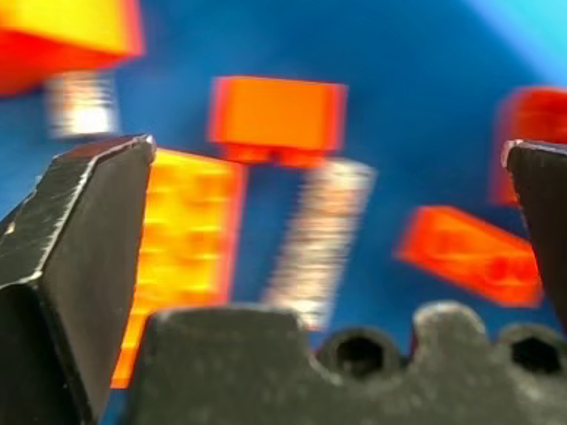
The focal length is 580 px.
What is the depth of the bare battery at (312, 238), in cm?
14.5
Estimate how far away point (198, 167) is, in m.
0.139
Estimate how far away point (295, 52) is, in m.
0.159
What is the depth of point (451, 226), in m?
0.143
